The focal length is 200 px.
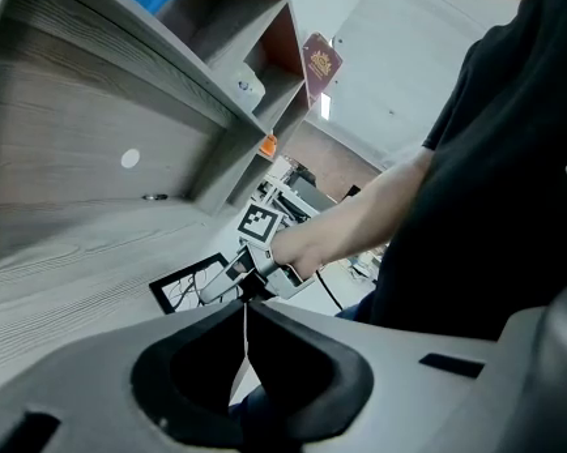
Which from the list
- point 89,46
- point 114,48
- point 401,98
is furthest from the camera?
point 401,98

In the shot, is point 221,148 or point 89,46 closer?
point 89,46

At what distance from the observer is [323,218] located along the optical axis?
1.053 feet

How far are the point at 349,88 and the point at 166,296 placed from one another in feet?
13.48

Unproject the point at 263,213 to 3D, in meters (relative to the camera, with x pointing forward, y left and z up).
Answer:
(0.320, 0.032, 0.021)

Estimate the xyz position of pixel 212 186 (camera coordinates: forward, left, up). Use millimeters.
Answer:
(642, 245, 140)

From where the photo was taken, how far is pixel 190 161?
0.55 m

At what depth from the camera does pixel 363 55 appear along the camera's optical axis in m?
2.17

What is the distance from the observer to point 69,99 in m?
0.15

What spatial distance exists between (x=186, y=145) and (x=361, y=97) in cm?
381.5

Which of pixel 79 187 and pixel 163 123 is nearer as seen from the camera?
pixel 79 187

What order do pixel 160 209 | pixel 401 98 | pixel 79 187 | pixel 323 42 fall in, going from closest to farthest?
pixel 79 187 → pixel 160 209 → pixel 323 42 → pixel 401 98

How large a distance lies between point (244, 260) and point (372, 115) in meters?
4.25

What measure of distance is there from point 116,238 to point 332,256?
1.308 feet

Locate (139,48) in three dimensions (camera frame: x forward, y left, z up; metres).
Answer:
(0.185, 0.218, 0.286)

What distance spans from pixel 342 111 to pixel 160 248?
15.582 ft

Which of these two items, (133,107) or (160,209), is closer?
(133,107)

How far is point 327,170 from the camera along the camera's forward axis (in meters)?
5.01

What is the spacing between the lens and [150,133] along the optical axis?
34.9 centimetres

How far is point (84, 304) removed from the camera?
173mm

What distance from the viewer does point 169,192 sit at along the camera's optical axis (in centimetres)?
55.5

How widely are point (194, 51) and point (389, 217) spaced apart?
1.511ft

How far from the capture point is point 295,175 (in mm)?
3198
